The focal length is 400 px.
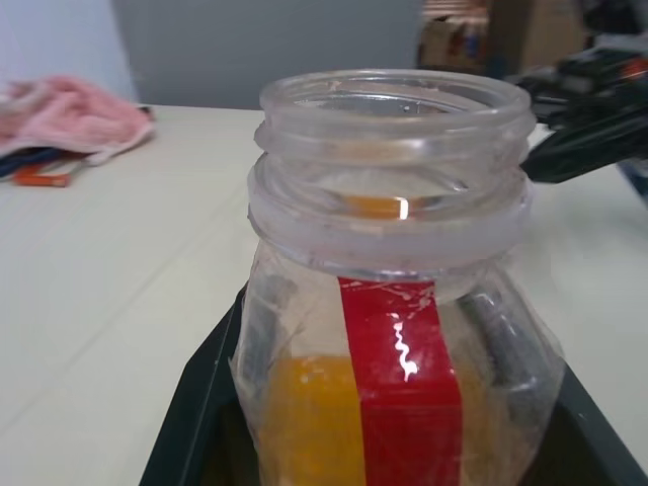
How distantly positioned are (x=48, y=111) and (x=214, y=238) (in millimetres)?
337

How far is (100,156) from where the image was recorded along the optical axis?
1.663 feet

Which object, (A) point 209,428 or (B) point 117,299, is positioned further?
(B) point 117,299

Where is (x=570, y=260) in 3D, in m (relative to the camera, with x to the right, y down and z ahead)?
(0.187, 0.012, 0.303)

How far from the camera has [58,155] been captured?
507 millimetres

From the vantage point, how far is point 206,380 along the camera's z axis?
0.064 metres

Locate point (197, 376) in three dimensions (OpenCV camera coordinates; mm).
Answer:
(-21, 22, 65)

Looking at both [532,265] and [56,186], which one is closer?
[532,265]

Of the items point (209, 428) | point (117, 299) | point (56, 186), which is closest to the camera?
point (209, 428)

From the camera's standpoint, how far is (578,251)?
0.313m

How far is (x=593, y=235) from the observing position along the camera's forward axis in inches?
13.05

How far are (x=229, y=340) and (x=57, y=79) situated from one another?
0.637 m

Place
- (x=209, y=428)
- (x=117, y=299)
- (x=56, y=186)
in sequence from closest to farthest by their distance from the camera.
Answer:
(x=209, y=428) < (x=117, y=299) < (x=56, y=186)

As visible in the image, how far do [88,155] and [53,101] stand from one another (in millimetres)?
87

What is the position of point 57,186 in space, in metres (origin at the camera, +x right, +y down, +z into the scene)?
(-0.309, -0.067, 0.455)

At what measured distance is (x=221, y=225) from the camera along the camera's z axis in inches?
14.58

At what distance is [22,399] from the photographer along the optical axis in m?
0.220

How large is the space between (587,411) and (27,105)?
0.635m

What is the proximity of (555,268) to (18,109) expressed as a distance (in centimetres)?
61.8

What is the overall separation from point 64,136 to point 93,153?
1.46 inches

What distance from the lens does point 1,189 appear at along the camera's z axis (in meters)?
0.453

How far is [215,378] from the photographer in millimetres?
65

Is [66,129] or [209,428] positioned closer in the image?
[209,428]
